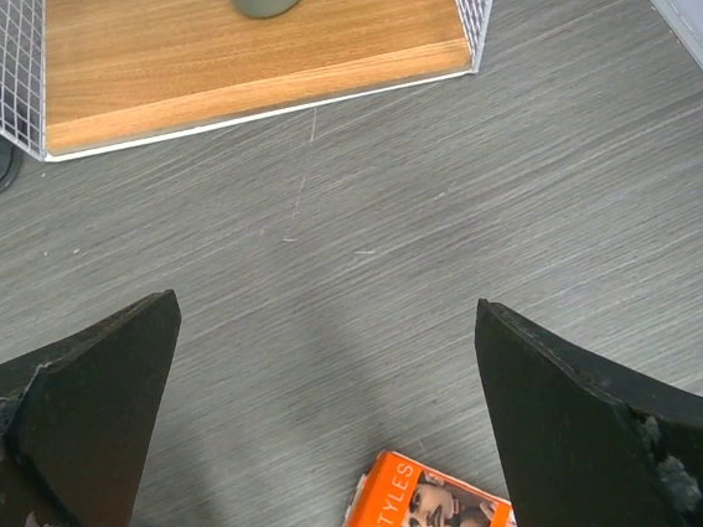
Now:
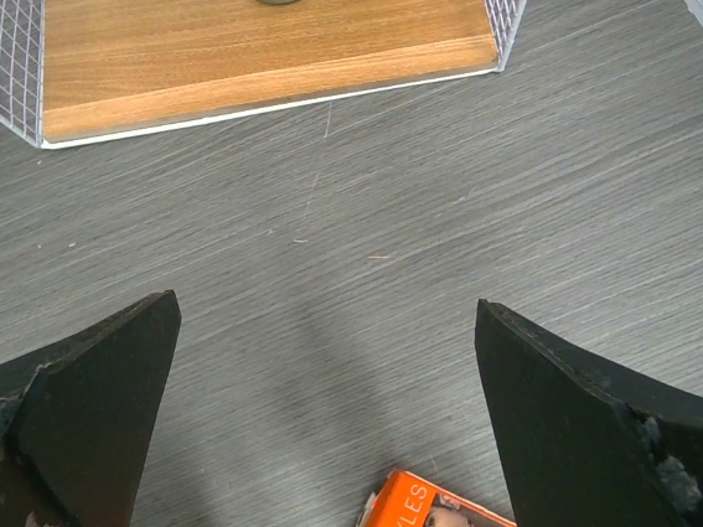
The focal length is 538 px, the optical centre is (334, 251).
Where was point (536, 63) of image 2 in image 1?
[509, 64]
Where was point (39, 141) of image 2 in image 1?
[42, 155]
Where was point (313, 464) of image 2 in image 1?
[307, 449]
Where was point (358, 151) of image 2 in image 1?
[343, 153]
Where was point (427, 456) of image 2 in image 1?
[414, 439]
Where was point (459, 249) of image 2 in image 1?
[440, 242]
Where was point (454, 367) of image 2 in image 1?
[438, 354]
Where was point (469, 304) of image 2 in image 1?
[450, 294]
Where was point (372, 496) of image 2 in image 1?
[363, 477]
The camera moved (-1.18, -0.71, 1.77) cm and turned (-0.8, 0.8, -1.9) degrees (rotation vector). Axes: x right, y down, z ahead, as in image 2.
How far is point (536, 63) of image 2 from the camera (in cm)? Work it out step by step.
Same point in image 1: (509, 64)
Lens distortion: small
Corrected for the turn = (509, 64) rotated by (0.8, -0.8, 1.9) degrees = (508, 62)
Shift in x = 508 - 536 = -28 px
Pixels from centre = 508 - 334 = 174 px
Depth = (focal length * move right - pixels from centre * move ahead) / shift = (538 * (-1.18) - 174 * 1.77) / (-28) = (-634.84 - 307.98) / (-28) = -942.82 / (-28) = 33.7 cm
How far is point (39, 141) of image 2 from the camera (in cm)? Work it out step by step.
Same point in image 1: (42, 155)
Lens distortion: small
Corrected for the turn = (42, 155) rotated by (0.8, -0.8, 1.9) degrees = (35, 137)
Shift in x = 35 - 39 = -4 px, too small to triangulate
Depth by eye ~ 34.0 cm
